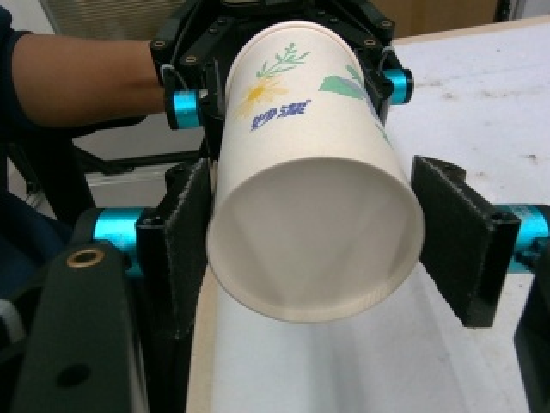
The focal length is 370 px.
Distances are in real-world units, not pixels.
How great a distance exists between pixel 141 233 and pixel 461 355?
0.185 meters

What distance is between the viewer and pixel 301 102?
0.300 feet

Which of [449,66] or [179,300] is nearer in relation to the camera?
[179,300]

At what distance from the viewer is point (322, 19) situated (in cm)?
18.2

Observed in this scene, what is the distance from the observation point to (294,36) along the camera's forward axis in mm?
129

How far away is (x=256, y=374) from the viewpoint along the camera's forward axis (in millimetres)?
199

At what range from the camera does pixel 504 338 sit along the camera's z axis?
0.633ft

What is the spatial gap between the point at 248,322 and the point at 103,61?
26.9cm

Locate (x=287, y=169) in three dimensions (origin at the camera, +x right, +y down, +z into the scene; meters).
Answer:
(0.003, -0.007, 0.076)

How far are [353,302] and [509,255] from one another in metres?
0.038

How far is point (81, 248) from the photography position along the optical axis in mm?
68

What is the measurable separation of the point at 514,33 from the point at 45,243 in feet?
2.042

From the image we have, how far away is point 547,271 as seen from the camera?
6.6 cm

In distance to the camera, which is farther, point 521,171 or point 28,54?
point 28,54

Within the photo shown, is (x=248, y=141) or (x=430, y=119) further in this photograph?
(x=430, y=119)

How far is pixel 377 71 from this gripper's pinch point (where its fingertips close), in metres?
0.085

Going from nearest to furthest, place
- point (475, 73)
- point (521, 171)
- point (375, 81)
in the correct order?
point (375, 81)
point (521, 171)
point (475, 73)

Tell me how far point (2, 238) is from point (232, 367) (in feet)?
0.834

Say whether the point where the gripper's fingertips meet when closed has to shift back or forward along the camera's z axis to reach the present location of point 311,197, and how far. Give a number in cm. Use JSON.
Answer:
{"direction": "back", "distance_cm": 3.3}

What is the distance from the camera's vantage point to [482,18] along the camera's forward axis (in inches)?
68.03

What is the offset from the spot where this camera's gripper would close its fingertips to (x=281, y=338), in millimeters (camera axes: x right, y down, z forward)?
(-7, 68, 100)

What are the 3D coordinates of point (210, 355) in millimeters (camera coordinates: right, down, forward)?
(-36, 84, 210)

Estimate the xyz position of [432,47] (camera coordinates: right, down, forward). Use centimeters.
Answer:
(21.6, -21.9, 50.7)

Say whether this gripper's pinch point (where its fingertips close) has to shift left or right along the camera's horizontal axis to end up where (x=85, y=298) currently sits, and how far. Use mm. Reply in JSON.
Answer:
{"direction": "left", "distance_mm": 40}

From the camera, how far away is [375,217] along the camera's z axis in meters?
0.082

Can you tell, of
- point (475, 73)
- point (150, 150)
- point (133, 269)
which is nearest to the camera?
point (133, 269)

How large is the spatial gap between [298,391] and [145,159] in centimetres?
152.2
